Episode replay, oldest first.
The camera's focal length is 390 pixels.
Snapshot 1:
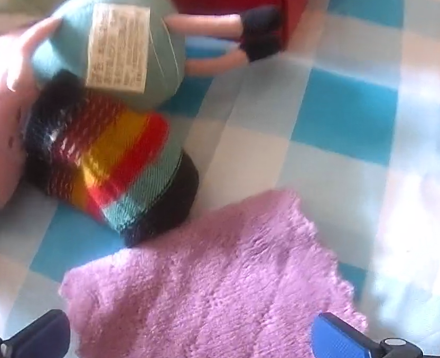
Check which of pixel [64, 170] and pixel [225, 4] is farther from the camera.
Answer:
pixel [225, 4]
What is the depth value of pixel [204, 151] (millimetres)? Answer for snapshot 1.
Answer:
206
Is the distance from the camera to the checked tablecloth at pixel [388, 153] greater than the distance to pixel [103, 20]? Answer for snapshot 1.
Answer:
Yes.
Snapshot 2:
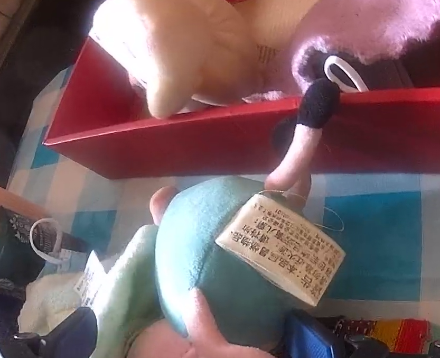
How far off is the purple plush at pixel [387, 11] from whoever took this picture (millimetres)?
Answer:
162
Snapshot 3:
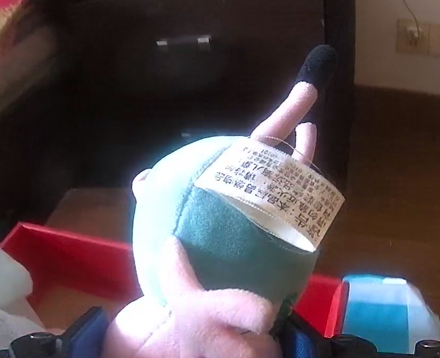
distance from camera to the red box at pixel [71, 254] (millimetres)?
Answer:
308
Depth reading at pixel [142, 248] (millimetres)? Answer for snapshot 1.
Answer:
171
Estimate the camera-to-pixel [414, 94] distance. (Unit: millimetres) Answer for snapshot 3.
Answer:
926
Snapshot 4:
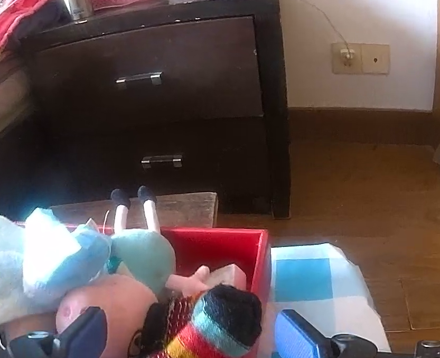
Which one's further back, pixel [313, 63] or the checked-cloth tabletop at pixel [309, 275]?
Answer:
pixel [313, 63]
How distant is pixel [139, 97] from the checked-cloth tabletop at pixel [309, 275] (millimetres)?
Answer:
511
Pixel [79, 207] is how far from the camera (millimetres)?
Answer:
549
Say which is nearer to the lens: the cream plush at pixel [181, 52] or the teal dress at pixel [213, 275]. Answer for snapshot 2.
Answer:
teal dress
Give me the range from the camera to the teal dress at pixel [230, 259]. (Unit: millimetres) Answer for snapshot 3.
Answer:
98
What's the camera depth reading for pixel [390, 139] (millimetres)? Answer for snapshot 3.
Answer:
946
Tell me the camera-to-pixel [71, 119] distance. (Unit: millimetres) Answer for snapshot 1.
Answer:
151
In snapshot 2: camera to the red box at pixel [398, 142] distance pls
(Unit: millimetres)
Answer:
159
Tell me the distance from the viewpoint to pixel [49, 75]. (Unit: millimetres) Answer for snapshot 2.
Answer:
531
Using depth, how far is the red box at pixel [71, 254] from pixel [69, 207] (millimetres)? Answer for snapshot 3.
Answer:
166
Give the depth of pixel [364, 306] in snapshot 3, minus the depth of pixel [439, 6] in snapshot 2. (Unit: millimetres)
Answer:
151
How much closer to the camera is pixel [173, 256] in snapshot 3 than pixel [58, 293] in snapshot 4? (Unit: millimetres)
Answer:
114
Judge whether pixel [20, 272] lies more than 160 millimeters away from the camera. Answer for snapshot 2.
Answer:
Yes.
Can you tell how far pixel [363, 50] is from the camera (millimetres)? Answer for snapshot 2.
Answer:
149
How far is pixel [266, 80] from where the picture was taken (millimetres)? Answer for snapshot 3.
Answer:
615
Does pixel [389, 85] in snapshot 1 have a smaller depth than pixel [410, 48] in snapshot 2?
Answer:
No.
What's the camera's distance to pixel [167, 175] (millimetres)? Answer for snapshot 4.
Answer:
838
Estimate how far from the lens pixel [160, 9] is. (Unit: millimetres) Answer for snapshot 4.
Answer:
654
